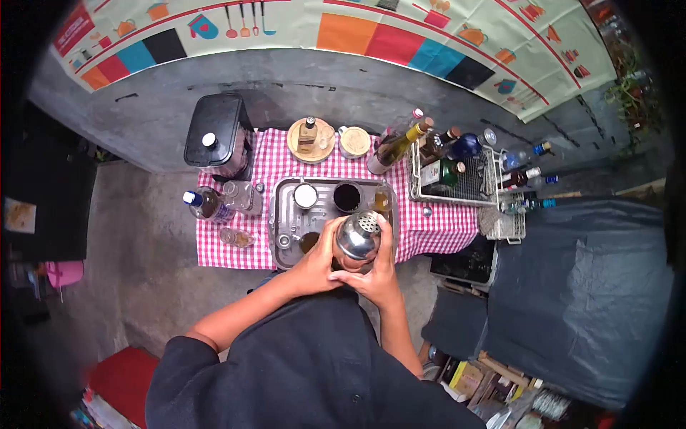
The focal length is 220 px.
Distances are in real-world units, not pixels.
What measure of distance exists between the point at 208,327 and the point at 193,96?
61.7 centimetres

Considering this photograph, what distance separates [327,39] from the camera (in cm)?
35.4

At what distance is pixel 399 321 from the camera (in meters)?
0.347

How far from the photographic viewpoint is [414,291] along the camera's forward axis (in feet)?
4.983

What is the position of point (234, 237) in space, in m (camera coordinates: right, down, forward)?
(-0.280, 0.056, 0.513)

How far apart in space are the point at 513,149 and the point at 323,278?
97.9 cm

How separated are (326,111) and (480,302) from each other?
132.6 cm

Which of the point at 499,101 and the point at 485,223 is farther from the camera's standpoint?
the point at 485,223

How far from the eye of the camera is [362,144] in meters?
0.704

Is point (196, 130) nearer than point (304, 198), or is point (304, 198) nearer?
point (196, 130)

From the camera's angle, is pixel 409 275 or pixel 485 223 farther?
pixel 409 275

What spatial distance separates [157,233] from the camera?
1170mm

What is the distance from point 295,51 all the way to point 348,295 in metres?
0.543

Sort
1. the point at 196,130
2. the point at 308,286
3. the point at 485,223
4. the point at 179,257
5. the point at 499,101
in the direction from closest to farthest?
the point at 308,286 < the point at 196,130 < the point at 499,101 < the point at 485,223 < the point at 179,257

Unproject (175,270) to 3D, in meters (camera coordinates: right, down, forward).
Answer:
(-1.195, 0.389, 1.182)

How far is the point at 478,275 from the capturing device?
1.040 meters

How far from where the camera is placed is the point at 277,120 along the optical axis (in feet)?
2.276

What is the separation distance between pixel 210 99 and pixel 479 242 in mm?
1270

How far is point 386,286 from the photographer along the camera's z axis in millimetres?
330

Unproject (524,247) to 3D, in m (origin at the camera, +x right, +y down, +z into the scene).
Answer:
(0.881, 0.156, 0.796)

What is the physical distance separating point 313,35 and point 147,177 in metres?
1.810

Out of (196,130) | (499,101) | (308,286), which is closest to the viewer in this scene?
(308,286)

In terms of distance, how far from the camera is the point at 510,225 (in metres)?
0.867
